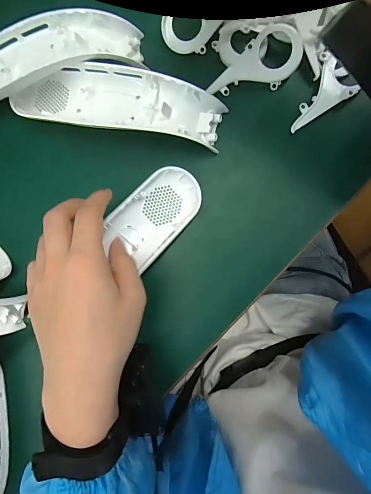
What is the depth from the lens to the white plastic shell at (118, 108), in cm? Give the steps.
Opposite edges: (9, 97), (218, 137)
Physical span across the line of sight ≈ 18.9 cm
Span in the image = √((218 − 9)² + (137 − 97)²) = 213 px
Focal length ≈ 320 px
Distance from the camera = focal length × physical span ÷ span in the image = 320 × 18.9 ÷ 213 = 28.4 cm
